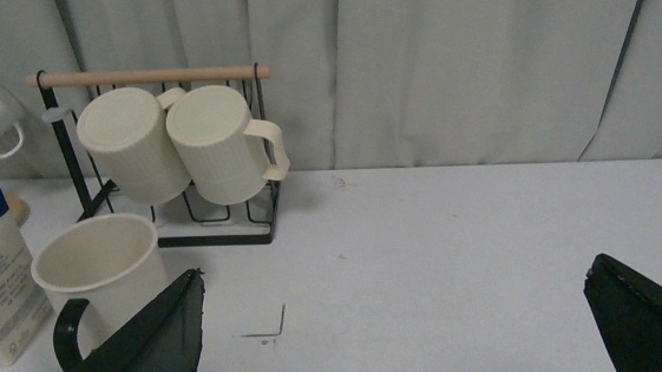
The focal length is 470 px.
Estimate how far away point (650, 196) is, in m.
0.570
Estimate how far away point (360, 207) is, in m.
0.564
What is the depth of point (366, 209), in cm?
55.9
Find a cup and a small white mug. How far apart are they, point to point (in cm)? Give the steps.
Cup: at (215, 136), depth ≈ 40.9 cm
Small white mug: at (105, 260), depth ≈ 41.9 cm
Difference across the image ≈ 15.0 cm
Depth difference = 41.9 − 40.9 = 1.0 cm
Total distance = √(difference across the image² + depth difference²) = √(15.0² + 1.0²) = 15.0 cm
